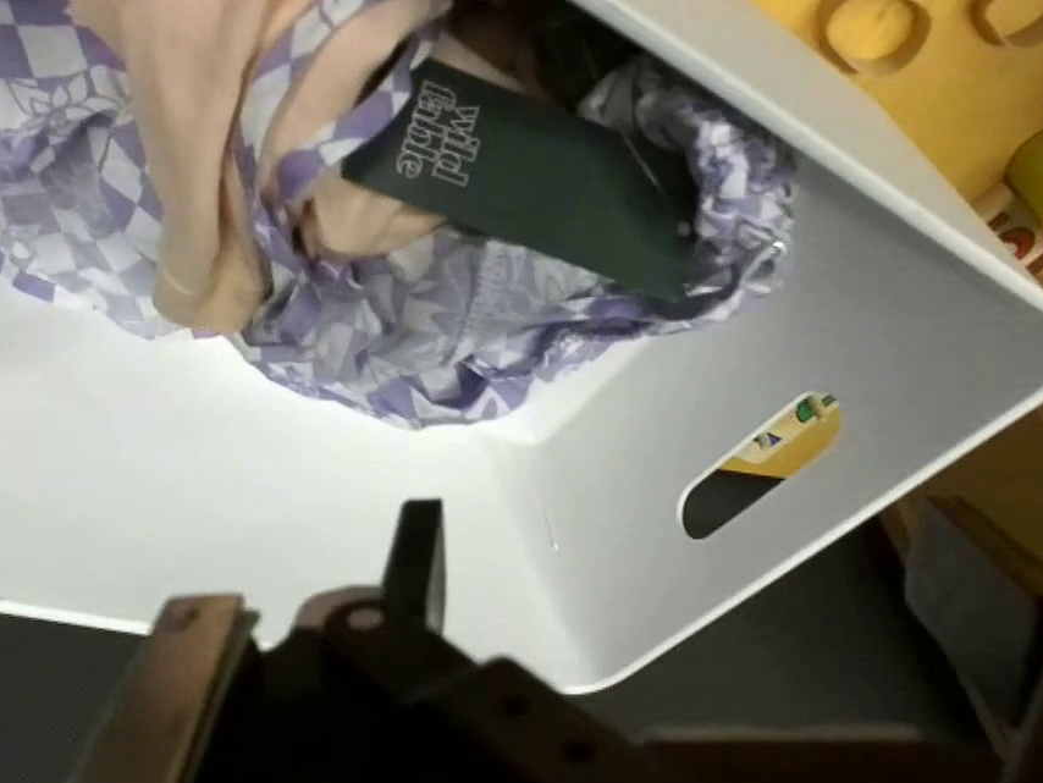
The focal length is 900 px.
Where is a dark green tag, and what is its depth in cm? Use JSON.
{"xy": [556, 185], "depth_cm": 27.3}
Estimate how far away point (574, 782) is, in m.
0.080
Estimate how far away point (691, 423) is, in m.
0.436
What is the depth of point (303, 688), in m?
0.112
